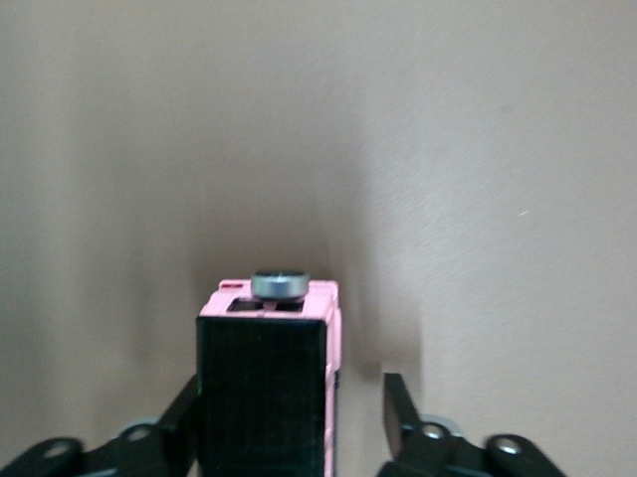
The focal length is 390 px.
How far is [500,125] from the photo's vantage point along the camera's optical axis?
159 mm

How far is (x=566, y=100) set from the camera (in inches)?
6.18

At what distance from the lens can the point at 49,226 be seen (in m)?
0.170

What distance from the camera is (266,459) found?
0.116 m

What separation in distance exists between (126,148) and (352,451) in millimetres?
166

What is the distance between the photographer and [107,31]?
163mm

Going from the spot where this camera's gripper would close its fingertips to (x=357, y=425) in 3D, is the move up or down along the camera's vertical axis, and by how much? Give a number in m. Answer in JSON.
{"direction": "down", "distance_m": 0.018}

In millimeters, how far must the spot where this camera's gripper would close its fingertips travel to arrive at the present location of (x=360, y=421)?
32

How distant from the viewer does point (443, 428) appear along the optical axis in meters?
0.110

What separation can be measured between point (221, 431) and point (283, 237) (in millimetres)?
78

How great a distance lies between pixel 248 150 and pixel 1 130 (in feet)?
0.359

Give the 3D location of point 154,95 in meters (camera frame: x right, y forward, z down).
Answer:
(-0.072, 0.164, -0.063)

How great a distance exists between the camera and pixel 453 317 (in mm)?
164

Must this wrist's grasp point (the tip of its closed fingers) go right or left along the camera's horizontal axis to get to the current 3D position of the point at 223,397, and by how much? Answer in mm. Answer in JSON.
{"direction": "left", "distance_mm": 20}

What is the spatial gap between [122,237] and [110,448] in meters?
0.090

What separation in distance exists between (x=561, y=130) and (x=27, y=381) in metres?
0.258

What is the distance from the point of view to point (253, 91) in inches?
6.39

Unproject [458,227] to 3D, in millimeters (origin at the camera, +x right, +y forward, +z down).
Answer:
(58, 162, -7)

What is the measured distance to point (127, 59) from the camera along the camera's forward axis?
164mm

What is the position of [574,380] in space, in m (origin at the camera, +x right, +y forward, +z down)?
(0.108, 0.164, 0.059)

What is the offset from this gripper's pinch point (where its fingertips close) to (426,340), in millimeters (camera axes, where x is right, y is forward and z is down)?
(55, 1, -20)

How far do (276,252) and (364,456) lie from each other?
0.323ft
